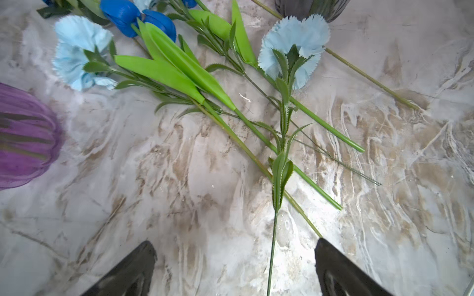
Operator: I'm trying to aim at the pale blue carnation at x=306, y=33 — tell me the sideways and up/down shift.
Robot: That's 7.3 cm to the right and 11.4 cm up.
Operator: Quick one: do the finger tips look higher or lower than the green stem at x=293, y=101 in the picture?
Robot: In the picture, the finger tips appear lower than the green stem at x=293, y=101.
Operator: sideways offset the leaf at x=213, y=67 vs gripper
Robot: I'd say 2.7 cm to the left.
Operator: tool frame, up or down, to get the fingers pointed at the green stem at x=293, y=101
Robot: In gripper coordinates, the vertical direction toward the green stem at x=293, y=101 is up.
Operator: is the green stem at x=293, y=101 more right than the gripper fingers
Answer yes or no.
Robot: Yes.
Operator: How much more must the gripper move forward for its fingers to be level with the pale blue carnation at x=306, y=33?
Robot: Looks like 13.8 cm.
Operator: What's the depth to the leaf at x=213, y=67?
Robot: Roughly 21.6 cm.
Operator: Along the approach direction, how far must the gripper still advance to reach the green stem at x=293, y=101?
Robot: Close to 15.2 cm.
